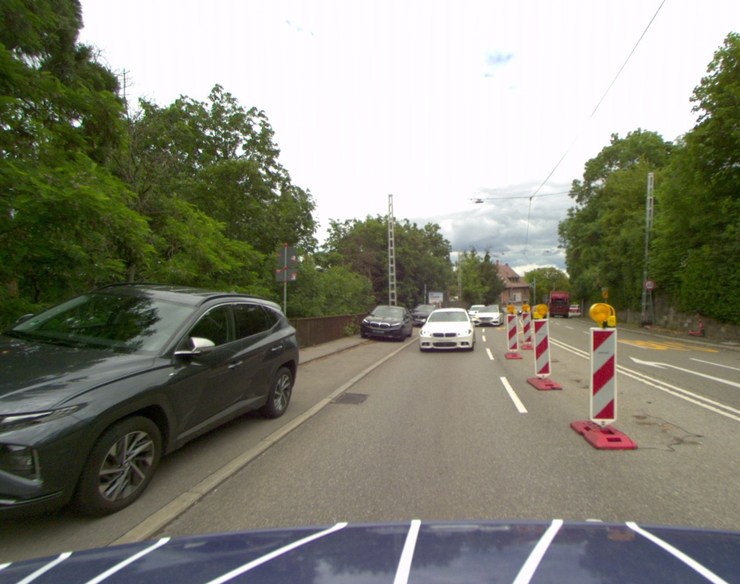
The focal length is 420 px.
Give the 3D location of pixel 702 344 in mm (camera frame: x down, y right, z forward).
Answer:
(2088, 13386, 15273)

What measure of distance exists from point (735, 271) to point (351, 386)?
51.5 ft

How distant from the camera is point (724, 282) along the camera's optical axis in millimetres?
15194

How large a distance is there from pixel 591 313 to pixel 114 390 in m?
49.8

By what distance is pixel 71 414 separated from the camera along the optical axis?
3.00 metres

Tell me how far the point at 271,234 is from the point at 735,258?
17741 mm

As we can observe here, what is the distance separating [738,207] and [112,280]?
20280 millimetres

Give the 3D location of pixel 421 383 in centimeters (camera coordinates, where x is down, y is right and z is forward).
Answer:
(198, 116, 893)

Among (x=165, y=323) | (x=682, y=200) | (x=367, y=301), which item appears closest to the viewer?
(x=165, y=323)

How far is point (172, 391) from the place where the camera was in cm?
381

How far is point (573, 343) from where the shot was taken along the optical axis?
1626 centimetres

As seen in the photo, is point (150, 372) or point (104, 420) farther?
point (150, 372)

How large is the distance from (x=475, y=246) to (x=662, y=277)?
5501cm

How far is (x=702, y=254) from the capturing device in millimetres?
17288

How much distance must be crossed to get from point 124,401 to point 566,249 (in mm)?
61742

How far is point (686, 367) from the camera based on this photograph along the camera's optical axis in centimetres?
986

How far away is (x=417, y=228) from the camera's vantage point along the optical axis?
5007 centimetres

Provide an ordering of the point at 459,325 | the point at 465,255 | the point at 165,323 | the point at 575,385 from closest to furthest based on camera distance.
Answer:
the point at 165,323 → the point at 575,385 → the point at 459,325 → the point at 465,255

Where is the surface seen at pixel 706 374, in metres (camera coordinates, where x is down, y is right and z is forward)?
(1.93, 7.97, 8.95)

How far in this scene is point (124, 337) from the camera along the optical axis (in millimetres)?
5145

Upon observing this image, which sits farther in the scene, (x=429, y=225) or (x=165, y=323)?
(x=429, y=225)

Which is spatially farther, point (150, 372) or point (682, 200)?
point (682, 200)

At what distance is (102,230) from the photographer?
481cm
